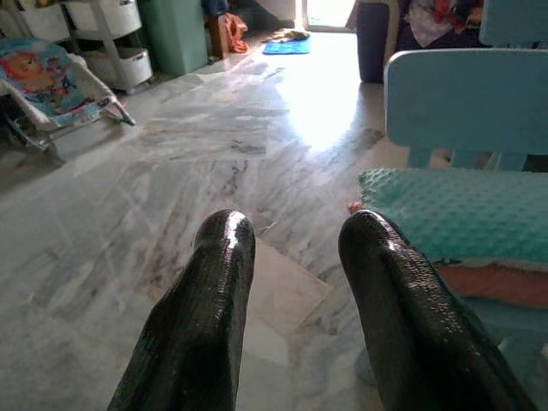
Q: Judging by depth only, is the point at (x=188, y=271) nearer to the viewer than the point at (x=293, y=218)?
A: yes
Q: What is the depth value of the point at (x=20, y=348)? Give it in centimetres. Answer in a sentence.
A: In this image, the depth of the point at (x=20, y=348) is roughly 98.0 centimeters.
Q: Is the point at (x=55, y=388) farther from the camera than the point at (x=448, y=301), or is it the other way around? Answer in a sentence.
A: Depth comparison of the point at (x=55, y=388) and the point at (x=448, y=301): the farther is the point at (x=55, y=388).
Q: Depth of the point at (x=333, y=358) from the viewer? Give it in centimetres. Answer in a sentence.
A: The distance between the lens and the point at (x=333, y=358) is 90.7 centimeters.
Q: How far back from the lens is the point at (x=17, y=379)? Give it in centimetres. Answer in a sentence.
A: The point at (x=17, y=379) lies at roughly 91.5 centimeters from the camera.
